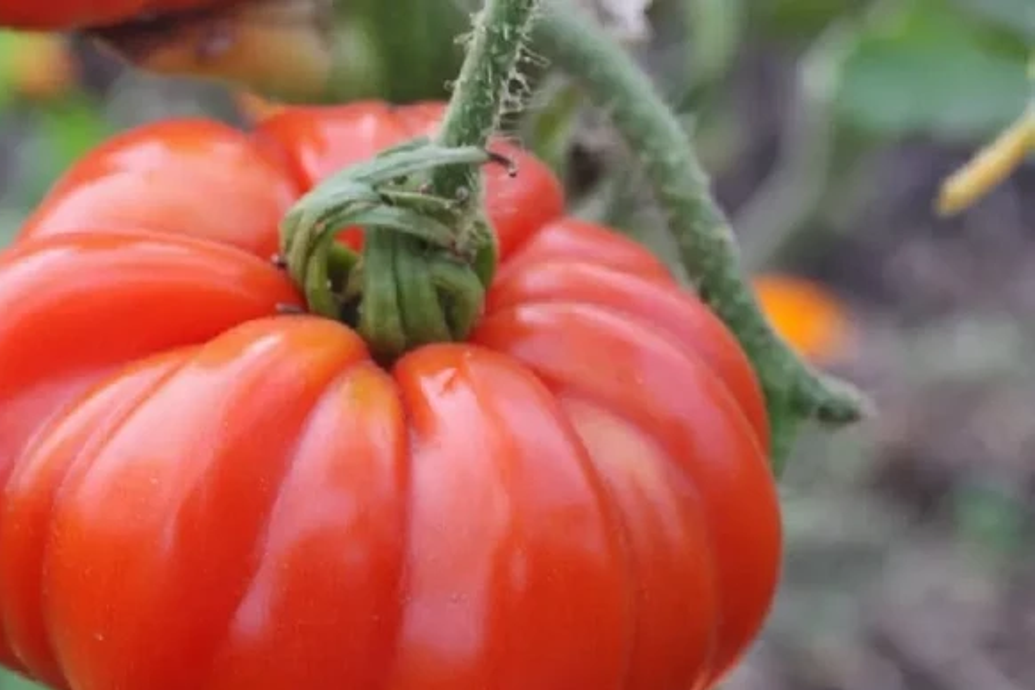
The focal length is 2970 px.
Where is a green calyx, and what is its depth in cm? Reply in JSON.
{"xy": [395, 251], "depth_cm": 32.4}
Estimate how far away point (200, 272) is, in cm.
32.8
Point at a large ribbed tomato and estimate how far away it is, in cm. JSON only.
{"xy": [326, 489], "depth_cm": 31.1}
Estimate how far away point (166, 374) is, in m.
0.319
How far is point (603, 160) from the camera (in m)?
0.397
